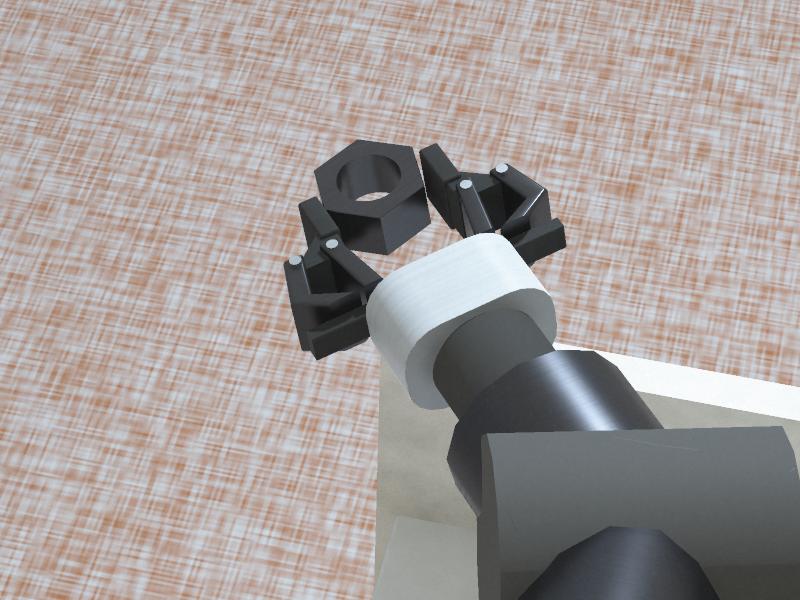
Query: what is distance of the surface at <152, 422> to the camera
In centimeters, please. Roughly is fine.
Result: 219 cm
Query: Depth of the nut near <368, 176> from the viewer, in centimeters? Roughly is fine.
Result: 104 cm
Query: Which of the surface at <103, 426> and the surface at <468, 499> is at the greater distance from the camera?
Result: the surface at <103, 426>
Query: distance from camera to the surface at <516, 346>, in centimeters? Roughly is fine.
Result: 94 cm
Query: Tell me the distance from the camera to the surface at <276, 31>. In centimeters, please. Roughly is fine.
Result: 253 cm
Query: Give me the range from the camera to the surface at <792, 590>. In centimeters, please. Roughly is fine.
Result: 85 cm
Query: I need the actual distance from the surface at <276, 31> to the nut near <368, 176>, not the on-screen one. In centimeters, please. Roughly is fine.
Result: 151 cm
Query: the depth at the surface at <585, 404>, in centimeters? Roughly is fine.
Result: 90 cm
